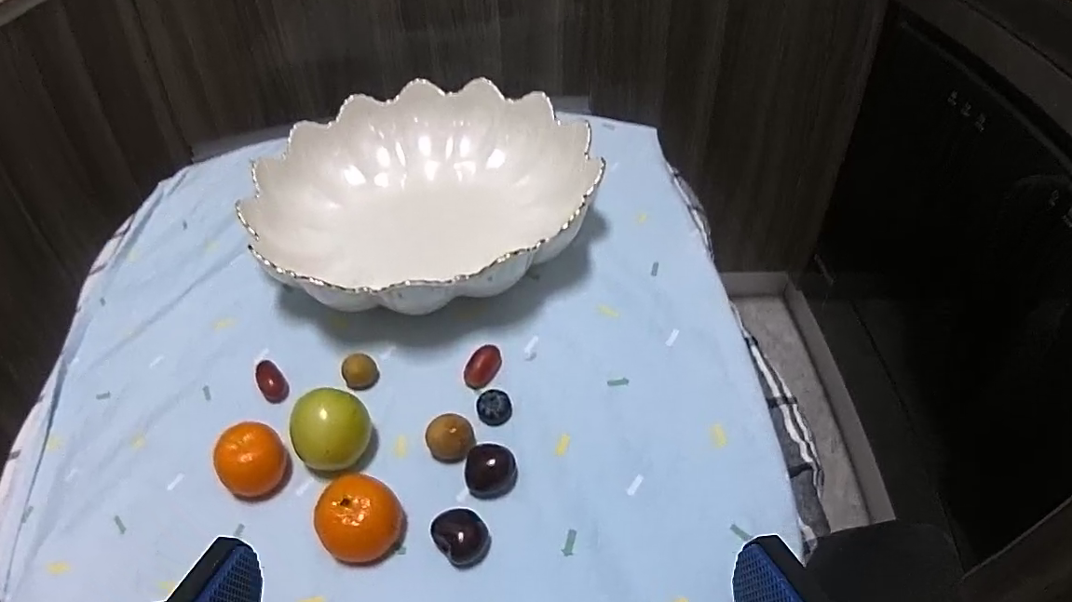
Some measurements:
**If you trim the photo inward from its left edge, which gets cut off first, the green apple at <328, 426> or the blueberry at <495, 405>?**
the green apple

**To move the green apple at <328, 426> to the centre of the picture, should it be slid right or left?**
right

